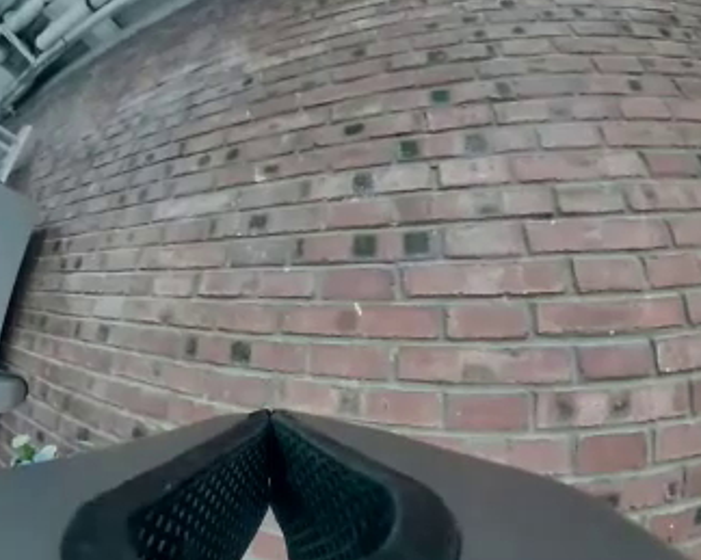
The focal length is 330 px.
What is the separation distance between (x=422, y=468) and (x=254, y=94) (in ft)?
2.672

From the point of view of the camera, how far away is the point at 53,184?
32.67 inches

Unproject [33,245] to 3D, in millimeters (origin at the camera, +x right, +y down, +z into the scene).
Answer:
(-1023, -101, 755)

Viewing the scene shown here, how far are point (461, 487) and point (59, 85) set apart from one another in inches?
88.80

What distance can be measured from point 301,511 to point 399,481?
0.045m

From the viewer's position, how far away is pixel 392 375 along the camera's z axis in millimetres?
451

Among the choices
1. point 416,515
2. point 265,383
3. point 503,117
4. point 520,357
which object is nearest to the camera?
point 416,515

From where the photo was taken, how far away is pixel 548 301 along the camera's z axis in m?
0.433

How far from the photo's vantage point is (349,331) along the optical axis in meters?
0.479

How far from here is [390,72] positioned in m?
0.608

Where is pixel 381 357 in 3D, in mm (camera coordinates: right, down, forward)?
(45, 108, 461)

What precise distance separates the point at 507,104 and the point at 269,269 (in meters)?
0.510

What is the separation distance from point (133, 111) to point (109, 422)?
92.1 cm

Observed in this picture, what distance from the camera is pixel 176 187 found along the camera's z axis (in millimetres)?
653

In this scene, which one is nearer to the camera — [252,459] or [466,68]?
[252,459]

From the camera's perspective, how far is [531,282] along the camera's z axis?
1.464 ft

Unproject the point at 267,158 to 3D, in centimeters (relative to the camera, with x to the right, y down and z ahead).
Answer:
(-16.1, -24.3, 61.2)

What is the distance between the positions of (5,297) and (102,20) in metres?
1.279

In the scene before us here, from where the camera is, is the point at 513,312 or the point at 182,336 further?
the point at 182,336

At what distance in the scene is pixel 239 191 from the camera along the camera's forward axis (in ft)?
1.978

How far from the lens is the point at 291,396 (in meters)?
0.468

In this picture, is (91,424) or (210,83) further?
(210,83)

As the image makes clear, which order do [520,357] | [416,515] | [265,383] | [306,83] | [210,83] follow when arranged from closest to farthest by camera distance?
[416,515] → [520,357] → [265,383] → [306,83] → [210,83]
